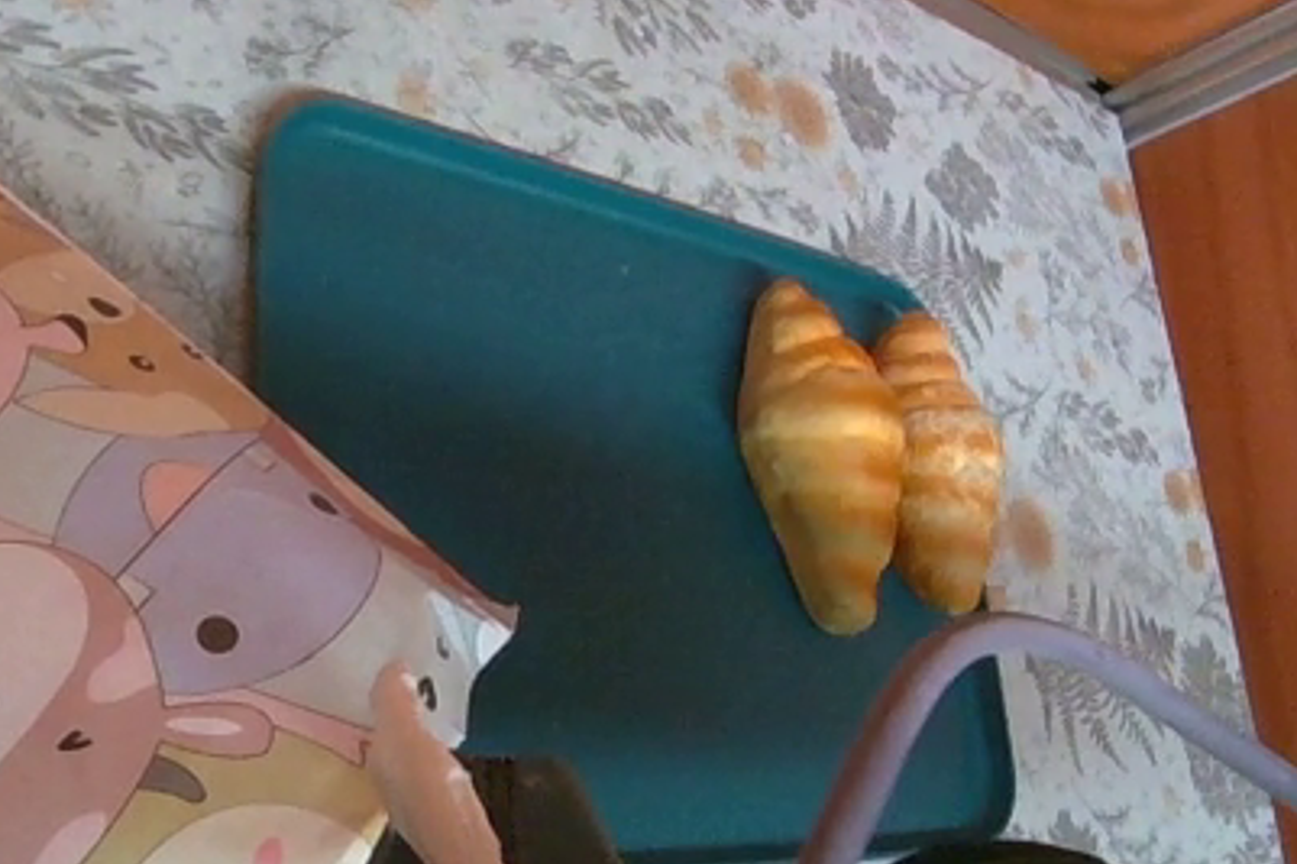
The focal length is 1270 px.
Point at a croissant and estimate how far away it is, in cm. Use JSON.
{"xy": [819, 419], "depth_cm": 51.2}
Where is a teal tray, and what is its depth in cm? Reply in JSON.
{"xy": [502, 331], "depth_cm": 48.5}
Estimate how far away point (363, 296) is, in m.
0.45
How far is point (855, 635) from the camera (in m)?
0.55
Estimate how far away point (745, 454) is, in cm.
53.5
